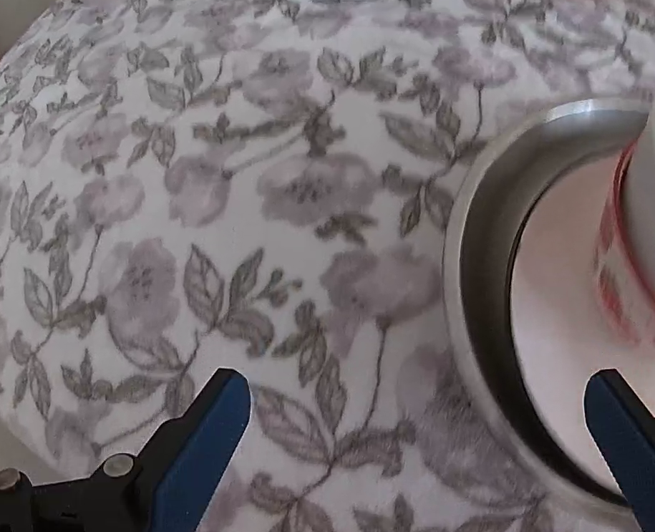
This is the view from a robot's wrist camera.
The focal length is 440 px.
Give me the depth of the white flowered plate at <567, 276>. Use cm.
Roughly 18 centimeters from the viewpoint.
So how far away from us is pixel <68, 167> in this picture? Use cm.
Pixel <68, 167> sits about 33 centimeters away.
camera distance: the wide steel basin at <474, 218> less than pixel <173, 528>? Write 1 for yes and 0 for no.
0
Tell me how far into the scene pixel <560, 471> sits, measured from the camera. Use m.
Maybe 0.14 meters.
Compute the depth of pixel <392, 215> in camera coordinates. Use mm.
265 millimeters.
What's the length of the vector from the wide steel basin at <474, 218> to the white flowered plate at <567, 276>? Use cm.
~5 centimeters
